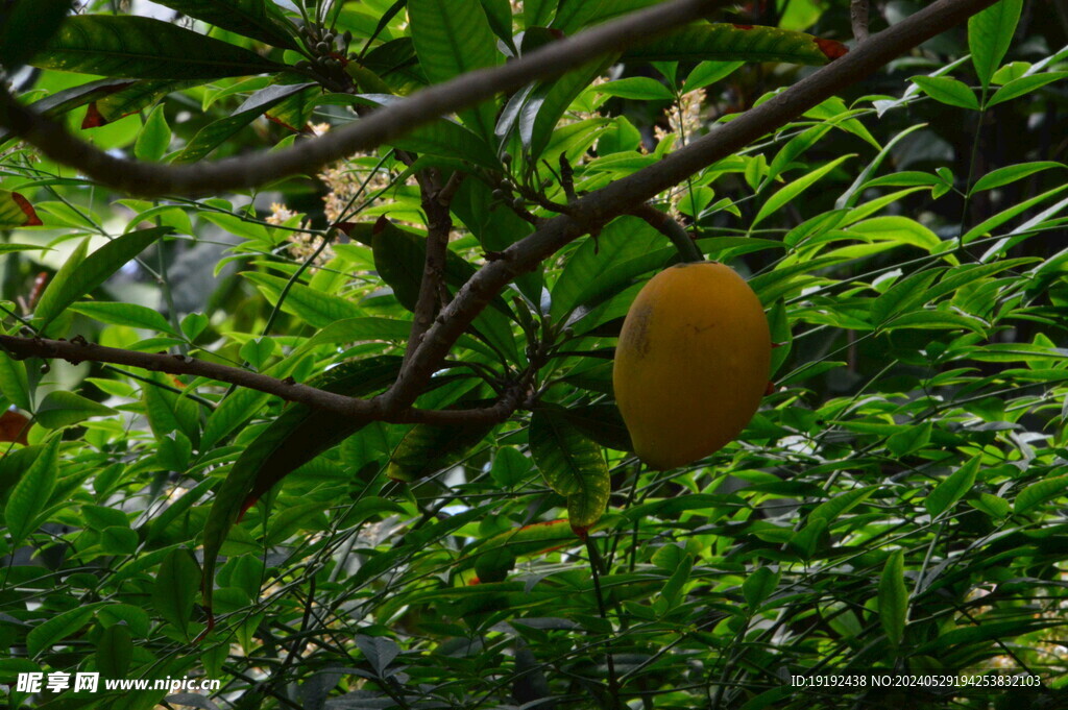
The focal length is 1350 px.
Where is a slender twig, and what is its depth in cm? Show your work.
Position in the image: (670, 231)
Endpoints: (639, 206), (704, 260)
Size in the image = sqrt((704 - 639)**2 + (260 - 206)**2) = 85 px
Real size ~ 4.1 cm
Depth = focal length * real size / size in the image = 1350 * 4.1 / 85 = 65.1 cm
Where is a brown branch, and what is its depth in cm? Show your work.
Position in the image: (434, 253)
Endpoints: (406, 360), (436, 170)
Size in the image = sqrt((436 - 406)**2 + (360 - 170)**2) = 192 px
Real size ~ 10.1 cm
Depth = focal length * real size / size in the image = 1350 * 10.1 / 192 = 71.0 cm
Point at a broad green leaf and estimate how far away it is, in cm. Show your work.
Position in the image: (291, 449)
Endpoints: (203, 588), (385, 356)
Size in the image = sqrt((385 - 203)**2 + (588 - 356)**2) = 295 px
Real size ~ 15.2 cm
Depth = focal length * real size / size in the image = 1350 * 15.2 / 295 = 69.6 cm
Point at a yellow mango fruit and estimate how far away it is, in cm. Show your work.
Position in the image: (692, 362)
Endpoints: (663, 469), (714, 264)
Size in the image = sqrt((714 - 663)**2 + (469 - 264)**2) = 211 px
Real size ~ 9.6 cm
Depth = focal length * real size / size in the image = 1350 * 9.6 / 211 = 61.4 cm
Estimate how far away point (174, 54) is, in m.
0.751
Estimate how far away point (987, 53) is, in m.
0.864
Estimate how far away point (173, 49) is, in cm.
74.9
